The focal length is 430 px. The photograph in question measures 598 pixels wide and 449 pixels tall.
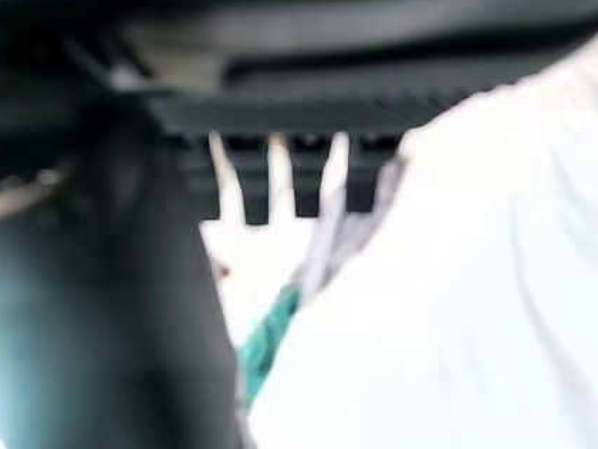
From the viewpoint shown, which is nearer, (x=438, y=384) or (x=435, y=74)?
(x=435, y=74)

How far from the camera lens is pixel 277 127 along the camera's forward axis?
0.266 ft

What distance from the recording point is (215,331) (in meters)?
0.077

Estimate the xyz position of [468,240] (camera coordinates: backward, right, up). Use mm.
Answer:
(-405, 161, -15)

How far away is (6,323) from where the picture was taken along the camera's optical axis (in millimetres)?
61

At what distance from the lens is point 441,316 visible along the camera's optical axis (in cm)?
39.7

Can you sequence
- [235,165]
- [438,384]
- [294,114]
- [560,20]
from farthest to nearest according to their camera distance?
[438,384]
[235,165]
[294,114]
[560,20]

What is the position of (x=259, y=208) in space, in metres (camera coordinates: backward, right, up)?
(-0.186, -0.017, 0.007)

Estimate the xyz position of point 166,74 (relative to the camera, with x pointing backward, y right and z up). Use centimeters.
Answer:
(-5.6, -1.7, 2.0)

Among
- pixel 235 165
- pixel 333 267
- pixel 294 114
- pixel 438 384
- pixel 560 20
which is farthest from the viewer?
pixel 333 267

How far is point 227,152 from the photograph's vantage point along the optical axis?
0.147 metres

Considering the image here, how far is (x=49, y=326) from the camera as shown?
0.062 meters

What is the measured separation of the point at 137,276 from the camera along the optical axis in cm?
6.4

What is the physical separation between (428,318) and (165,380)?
365 mm

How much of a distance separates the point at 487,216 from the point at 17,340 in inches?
16.03

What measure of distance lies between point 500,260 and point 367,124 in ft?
1.185

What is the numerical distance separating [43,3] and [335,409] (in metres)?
0.422

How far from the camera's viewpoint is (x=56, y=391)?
6.6 centimetres

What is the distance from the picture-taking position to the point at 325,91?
2.42 inches

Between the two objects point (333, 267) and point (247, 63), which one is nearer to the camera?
point (247, 63)

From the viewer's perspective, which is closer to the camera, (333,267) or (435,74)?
(435,74)

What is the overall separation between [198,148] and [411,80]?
0.093 metres
